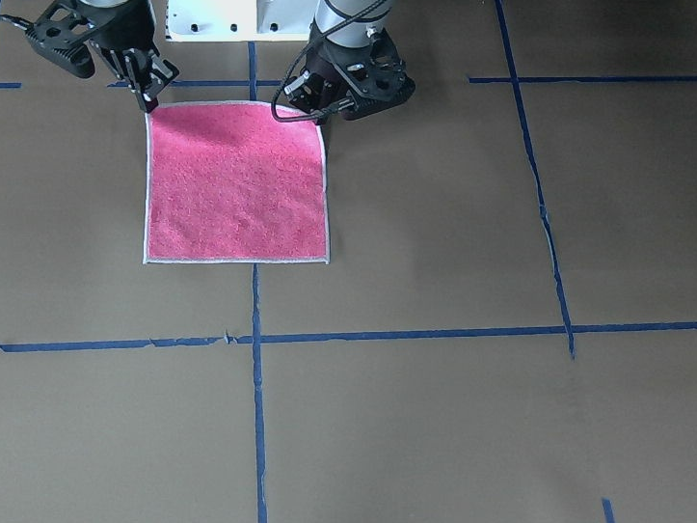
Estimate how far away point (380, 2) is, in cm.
65.2
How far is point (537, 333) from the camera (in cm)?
85.3
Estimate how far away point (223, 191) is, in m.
0.918
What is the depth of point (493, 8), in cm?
107.5
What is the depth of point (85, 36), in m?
0.684
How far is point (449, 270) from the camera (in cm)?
88.5
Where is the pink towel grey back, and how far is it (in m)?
(227, 180), 0.923 m
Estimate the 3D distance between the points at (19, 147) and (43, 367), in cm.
32.2
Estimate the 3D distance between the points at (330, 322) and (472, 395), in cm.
19.6
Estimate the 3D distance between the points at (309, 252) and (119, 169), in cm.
29.2
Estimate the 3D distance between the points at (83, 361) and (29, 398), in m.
0.073
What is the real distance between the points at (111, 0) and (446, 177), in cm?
50.0
